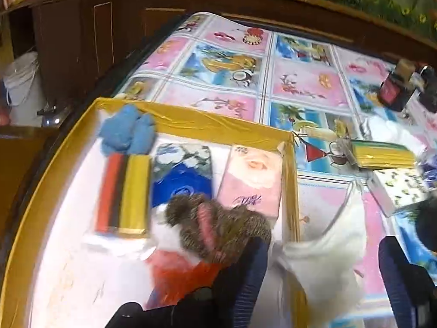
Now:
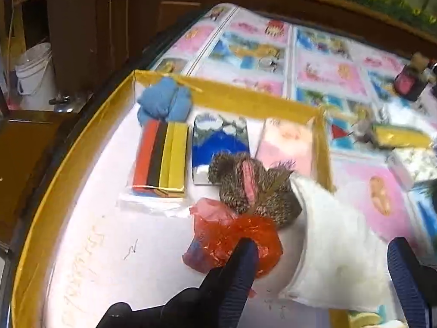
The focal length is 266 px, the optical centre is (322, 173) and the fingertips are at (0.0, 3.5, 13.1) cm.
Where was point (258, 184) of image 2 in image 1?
[216, 229]
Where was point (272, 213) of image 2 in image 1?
[232, 259]
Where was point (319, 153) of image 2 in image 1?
[287, 184]
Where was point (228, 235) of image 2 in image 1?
[186, 285]
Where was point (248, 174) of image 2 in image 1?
[205, 219]
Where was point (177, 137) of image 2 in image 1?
[138, 172]
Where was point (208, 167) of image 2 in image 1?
[166, 208]
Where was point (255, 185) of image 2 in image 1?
[212, 230]
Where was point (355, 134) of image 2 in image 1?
[332, 154]
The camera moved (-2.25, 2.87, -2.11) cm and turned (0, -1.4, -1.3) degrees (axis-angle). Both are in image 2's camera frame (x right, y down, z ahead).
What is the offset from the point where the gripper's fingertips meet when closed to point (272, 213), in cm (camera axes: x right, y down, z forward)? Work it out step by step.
Same point in image 1: (232, 259)
Lens distortion: too large to triangulate
Estimated depth ≈ 19.4 cm
Right of the camera ≈ -3.8 cm
Down from the camera ≈ 3.0 cm
Offset = (right, down, depth) - fingertips = (-3.8, 3.0, 19.4) - (0.0, 3.5, 13.1) = (-3.8, -0.5, 6.3) cm
Between the fingers? no
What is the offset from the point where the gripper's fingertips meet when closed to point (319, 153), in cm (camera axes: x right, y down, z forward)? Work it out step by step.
Same point in image 1: (287, 184)
Lens distortion: small
Corrected for the turn = (287, 184) rotated by (0, 1.4, 1.3) degrees = (293, 183)
Disparity in y = 183 - 153 = 30 px
Pixels from centre = 183 - 173 = 10 px
Depth = (focal length × move down - pixels from centre × move ahead) / disparity = (266 × 2.87 - 10 × (-2.11)) / 30 = (763.42 - (-21.1)) / 30 = 784.52 / 30 = 26.2 cm
Right of the camera = (x - centre x) × depth / focal length = (319 - 322) × 26.2 / 266 = -0.3 cm
Down from the camera = (y - centre y) × depth / focal length = (153 - 173) × 26.2 / 266 = -2.0 cm
Offset = (right, down, depth) - fingertips = (-0.3, -2.0, 26.2) - (0.0, 3.5, 13.1) = (-0.3, -5.5, 13.1) cm
Between the fingers? no
